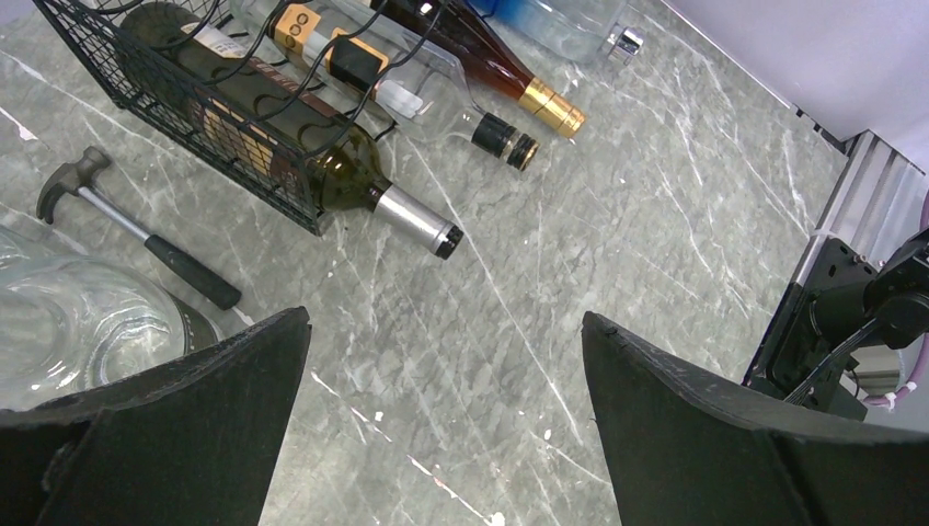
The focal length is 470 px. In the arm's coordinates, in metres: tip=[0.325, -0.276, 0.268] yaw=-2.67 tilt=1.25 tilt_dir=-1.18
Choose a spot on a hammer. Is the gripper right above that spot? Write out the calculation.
Hammer: pixel (72, 178)
Spot straight below the gripper: (386, 393)
Error right in the picture ~ -0.249 m
Error up in the picture ~ 0.148 m
Picture right, in the arm's axes = (cos(yaw), sin(yaw)) = (cos(-2.67), sin(-2.67)) = (-0.891, -0.454)
Picture up, in the arm's axes = (-sin(yaw), cos(yaw)) = (0.454, -0.891)
Move = error right * picture right + error up * picture up = -0.249 * (-0.891, -0.454) + 0.148 * (0.454, -0.891) = (0.289, -0.019) m
Target = tip + move = (0.325, -0.276) + (0.289, -0.019) = (0.614, -0.295) m
Distance to move = sqrt(0.289**2 + (-0.019)**2) = 0.290 m
Lined up (within 0.02 m)? 0.290 >= 0.02, so no
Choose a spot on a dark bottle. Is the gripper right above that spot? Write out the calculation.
Dark bottle: pixel (346, 183)
Spot straight below the gripper: (386, 393)
Error right in the picture ~ -0.045 m
Error up in the picture ~ 0.145 m
Picture right, in the arm's axes = (cos(yaw), sin(yaw)) = (cos(-2.67), sin(-2.67)) = (-0.891, -0.454)
Picture up, in the arm's axes = (-sin(yaw), cos(yaw)) = (0.454, -0.891)
Move = error right * picture right + error up * picture up = -0.045 * (-0.891, -0.454) + 0.145 * (0.454, -0.891) = (0.106, -0.109) m
Target = tip + move = (0.325, -0.276) + (0.106, -0.109) = (0.431, -0.385) m
Distance to move = sqrt(0.106**2 + (-0.109)**2) = 0.152 m
Lined up (within 0.02 m)? 0.152 >= 0.02, so no
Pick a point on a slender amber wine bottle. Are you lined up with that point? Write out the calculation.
Slender amber wine bottle: pixel (462, 33)
Spot straight below the gripper: (386, 393)
Error right in the picture ~ 0.043 m
Error up in the picture ~ 0.314 m
Picture right, in the arm's axes = (cos(yaw), sin(yaw)) = (cos(-2.67), sin(-2.67)) = (-0.891, -0.454)
Picture up, in the arm's axes = (-sin(yaw), cos(yaw)) = (0.454, -0.891)
Move = error right * picture right + error up * picture up = 0.043 * (-0.891, -0.454) + 0.314 * (0.454, -0.891) = (0.104, -0.299) m
Target = tip + move = (0.325, -0.276) + (0.104, -0.299) = (0.429, -0.575) m
Distance to move = sqrt(0.104**2 + (-0.299)**2) = 0.317 m
Lined up (within 0.02 m)? 0.317 >= 0.02, so no
